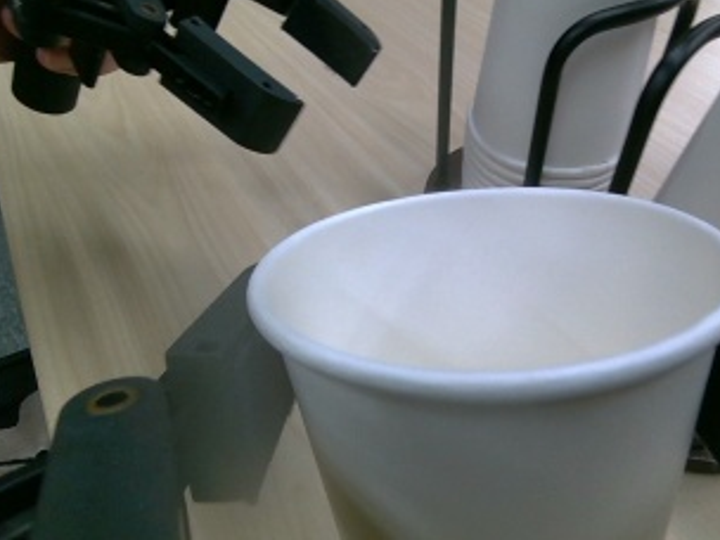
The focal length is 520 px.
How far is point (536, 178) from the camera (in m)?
0.198
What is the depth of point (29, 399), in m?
0.297
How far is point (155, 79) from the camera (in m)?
0.369
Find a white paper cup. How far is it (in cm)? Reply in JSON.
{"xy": [493, 320], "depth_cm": 9.7}
